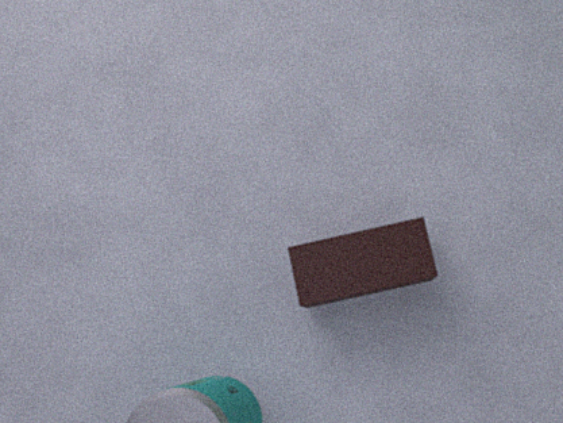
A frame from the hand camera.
range to the block near <362, 262> - 44.3 cm.
the point at <42, 262> ↔ the block near <362, 262> distance - 28.4 cm.
dist the point at <317, 347> to the point at <93, 69> - 32.2 cm.
